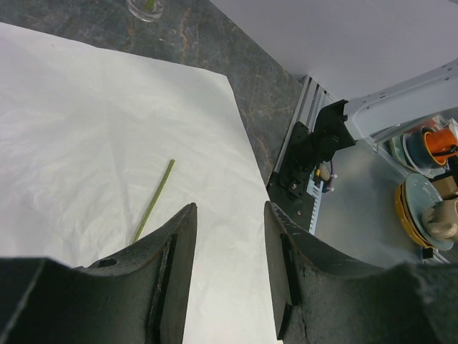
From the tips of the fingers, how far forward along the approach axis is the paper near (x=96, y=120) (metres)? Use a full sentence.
The gripper's remaining advance to be level with the paper near (x=96, y=120) is 0.235 m.

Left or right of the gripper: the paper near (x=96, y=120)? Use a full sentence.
From the hand's current position, the paper near (x=96, y=120) is to the left.

